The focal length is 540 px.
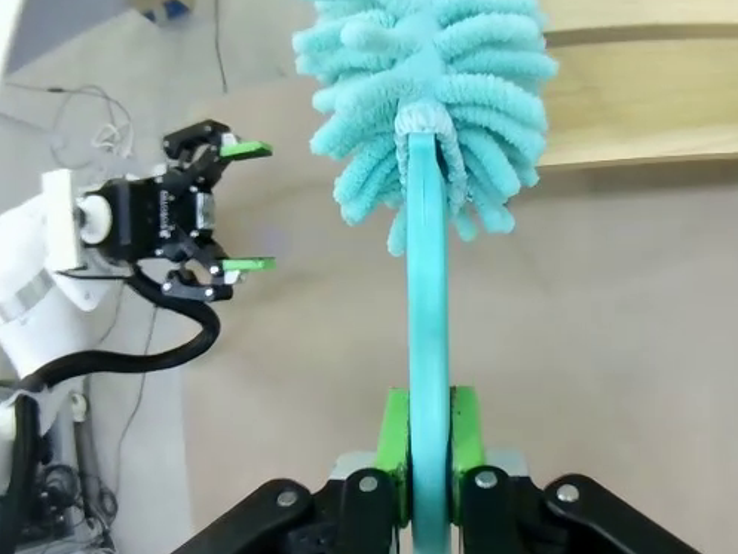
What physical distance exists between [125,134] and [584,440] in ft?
6.543

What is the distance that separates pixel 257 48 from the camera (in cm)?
174.4

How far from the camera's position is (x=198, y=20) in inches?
73.48

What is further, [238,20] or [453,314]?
[238,20]

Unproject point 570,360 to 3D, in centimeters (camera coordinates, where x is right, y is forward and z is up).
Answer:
(19.7, 49.7, -8.3)

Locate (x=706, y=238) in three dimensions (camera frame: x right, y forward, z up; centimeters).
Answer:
(33.4, 45.8, 3.7)

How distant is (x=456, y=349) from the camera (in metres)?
0.537

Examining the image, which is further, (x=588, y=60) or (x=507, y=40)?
(x=588, y=60)

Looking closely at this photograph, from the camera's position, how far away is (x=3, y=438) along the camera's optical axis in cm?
34.4

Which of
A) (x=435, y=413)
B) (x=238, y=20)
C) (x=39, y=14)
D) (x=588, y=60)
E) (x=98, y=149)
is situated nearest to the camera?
(x=435, y=413)

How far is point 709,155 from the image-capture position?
1.065 feet

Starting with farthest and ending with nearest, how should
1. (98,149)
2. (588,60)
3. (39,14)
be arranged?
(39,14) → (98,149) → (588,60)

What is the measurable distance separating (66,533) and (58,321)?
174.5 cm

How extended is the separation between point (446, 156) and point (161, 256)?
1.259ft

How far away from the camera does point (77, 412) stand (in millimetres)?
1833

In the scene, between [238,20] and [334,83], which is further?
[238,20]

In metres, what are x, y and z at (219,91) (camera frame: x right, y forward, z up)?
(-0.539, 1.780, 0.655)

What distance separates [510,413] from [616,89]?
323 mm

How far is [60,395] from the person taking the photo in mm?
448

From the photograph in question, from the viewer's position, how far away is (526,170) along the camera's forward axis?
139mm

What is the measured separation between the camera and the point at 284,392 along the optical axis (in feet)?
1.964

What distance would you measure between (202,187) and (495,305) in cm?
30.1

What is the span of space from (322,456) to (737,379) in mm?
448
